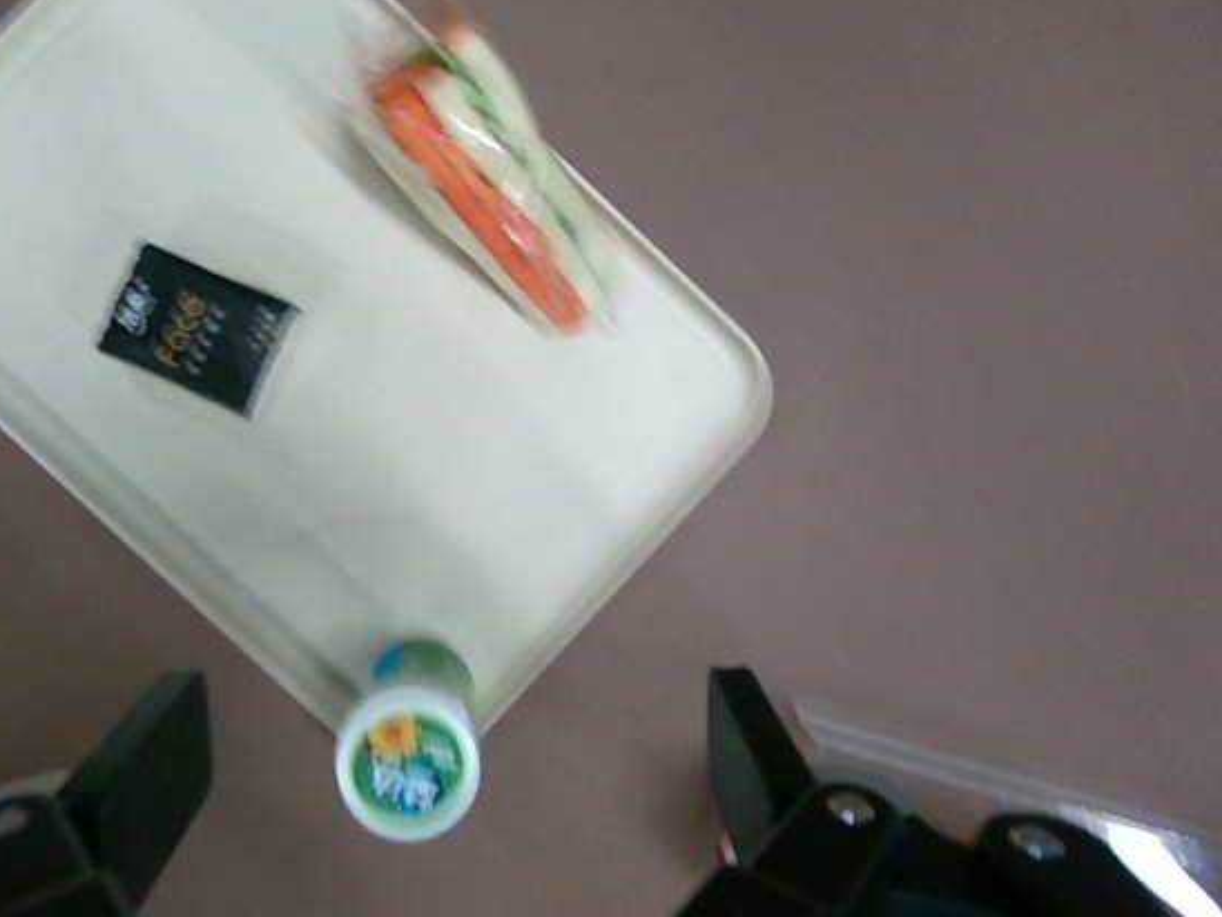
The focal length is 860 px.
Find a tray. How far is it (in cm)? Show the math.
Location: (449, 471)
Edges: (1, 30), (603, 604)
Size in the image = √((603 - 1)² + (604 - 30)²) = 832 px
Actual size ≈ 38.8 cm
Distance from the camera = focal length × actual size / size in the image = 860 × 38.8 / 832 = 40.1 cm
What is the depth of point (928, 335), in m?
0.422
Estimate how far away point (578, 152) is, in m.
0.412
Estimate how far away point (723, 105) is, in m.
0.416
